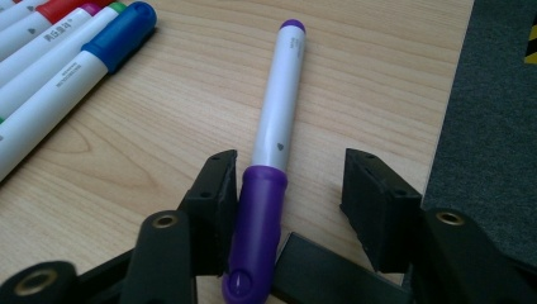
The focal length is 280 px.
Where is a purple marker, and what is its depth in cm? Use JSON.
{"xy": [247, 281], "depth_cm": 7.7}
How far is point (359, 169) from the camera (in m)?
0.08
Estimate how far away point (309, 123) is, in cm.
13.1
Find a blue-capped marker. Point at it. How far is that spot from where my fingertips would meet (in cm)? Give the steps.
Where the fingertips would meet: pixel (289, 168), depth ~ 11.2 cm
Blue-capped marker: pixel (107, 51), depth ~ 14.5 cm
Forward = object depth - fingertip depth = 14.5 - 11.2 = 3.3 cm
Right of the fingertips ~ -9.4 cm
Down from the fingertips ~ -6.0 cm
Total distance = sqrt(forward**2 + right**2 + down**2) = sqrt(3.3**2 + (-9.4)**2 + (-6.0)**2) = 11.6 cm
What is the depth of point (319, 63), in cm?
14.8
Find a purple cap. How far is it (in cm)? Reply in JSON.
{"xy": [293, 22], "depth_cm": 14.7}
